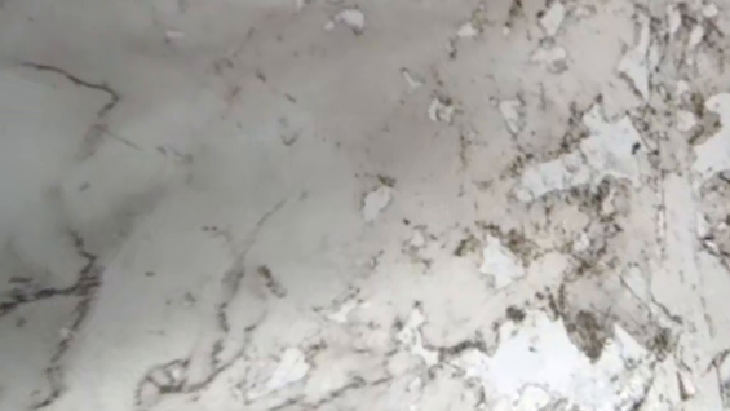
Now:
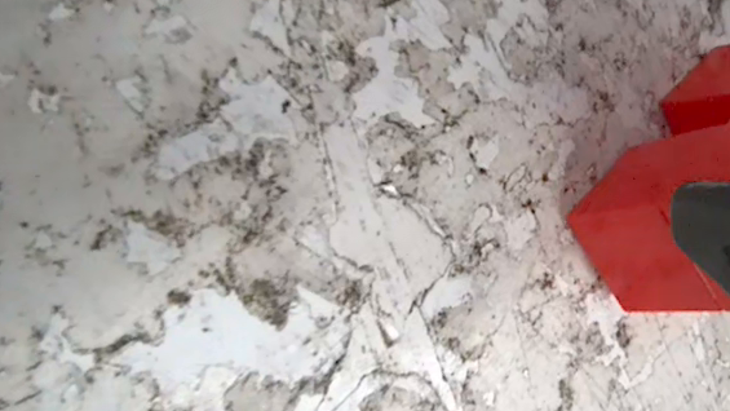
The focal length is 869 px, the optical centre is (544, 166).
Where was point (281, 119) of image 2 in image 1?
[629, 160]
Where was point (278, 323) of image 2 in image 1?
[593, 356]
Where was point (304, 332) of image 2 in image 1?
[613, 370]
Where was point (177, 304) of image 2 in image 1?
[513, 320]
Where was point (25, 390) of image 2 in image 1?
[380, 374]
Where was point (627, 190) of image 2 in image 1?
out of view
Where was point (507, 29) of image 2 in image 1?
out of view
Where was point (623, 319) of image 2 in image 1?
out of view
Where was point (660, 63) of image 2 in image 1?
out of view
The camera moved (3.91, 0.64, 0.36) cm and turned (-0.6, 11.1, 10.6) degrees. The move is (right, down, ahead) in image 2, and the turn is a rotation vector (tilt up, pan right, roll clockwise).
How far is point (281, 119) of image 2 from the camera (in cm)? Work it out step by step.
Match in image 1: (629, 160)
Lens distortion: small
Without the rotation = (629, 160) rotated by (0.6, -11.1, -10.6) degrees = (458, 151)
Shift in x = 458 − 281 = 177 px
Pixels from centre = 458 − 544 = -86 px
Depth = (focal length × move right − pixels from centre × move ahead) / shift = (869 × 3.91 − (-86) × 0.36) / 177 = (3397.79 − (-30.96)) / 177 = 3428.75 / 177 = 19.4 cm
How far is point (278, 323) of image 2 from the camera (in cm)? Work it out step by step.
Match in image 1: (593, 356)
Lens distortion: small, but non-square pixels can throw off triangulation
Estimated depth ≈ 19.2 cm
